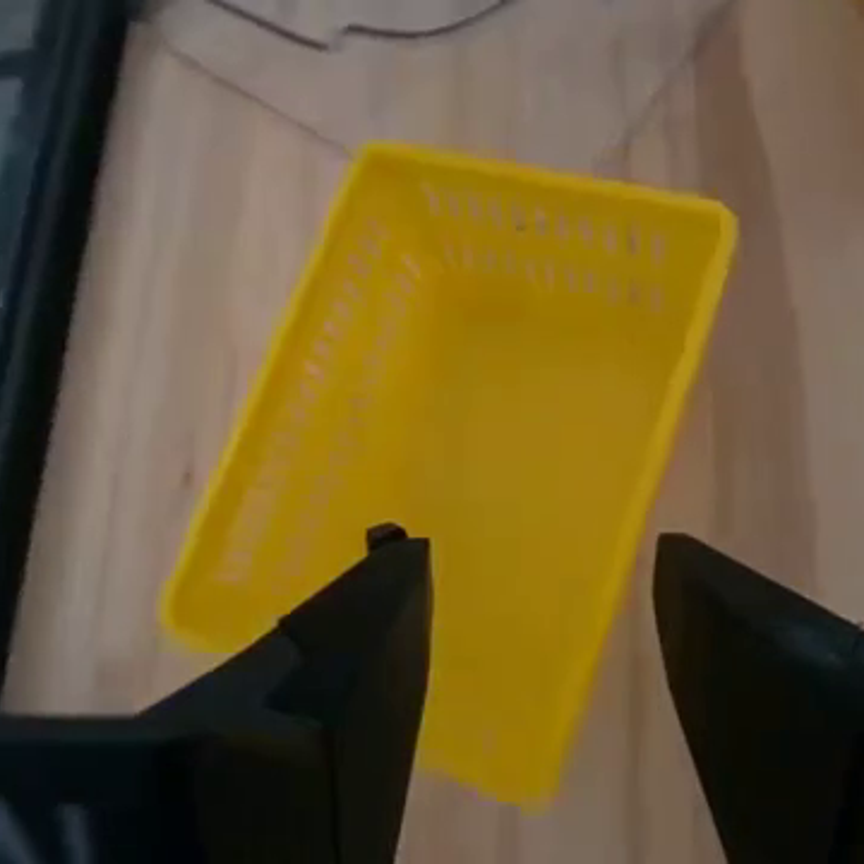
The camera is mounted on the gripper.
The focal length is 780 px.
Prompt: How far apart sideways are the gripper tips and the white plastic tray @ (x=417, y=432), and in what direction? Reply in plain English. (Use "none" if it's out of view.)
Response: none

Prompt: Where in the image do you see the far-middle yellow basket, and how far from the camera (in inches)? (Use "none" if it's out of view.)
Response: (x=462, y=433), 9.8 inches

